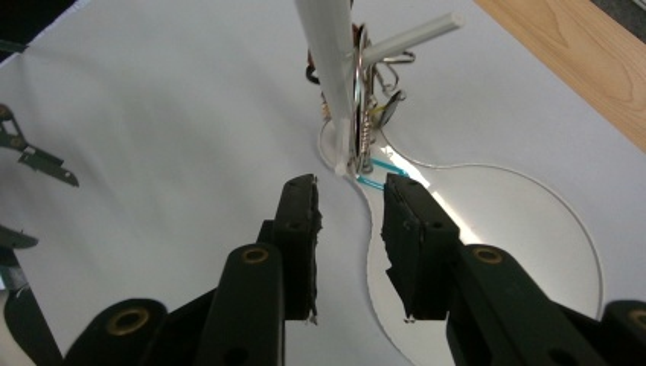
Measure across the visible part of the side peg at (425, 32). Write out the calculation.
True size ≈ 4.3 cm
Opposite edges: (362, 59), (461, 18)
Apparent size = √((461 − 362)² + (59 − 18)²) = 107 px
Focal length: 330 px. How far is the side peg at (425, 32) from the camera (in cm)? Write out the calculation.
Depth = focal length × true size / apparent size = 330 × 4.3 / 107 = 13.3 cm
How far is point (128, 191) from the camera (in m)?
0.324
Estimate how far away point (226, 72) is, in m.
0.329
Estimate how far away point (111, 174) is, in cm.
33.1
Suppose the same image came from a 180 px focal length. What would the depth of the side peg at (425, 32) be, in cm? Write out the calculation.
Depth = focal length × true size / apparent size = 180 × 4.3 / 107 = 7.2 cm
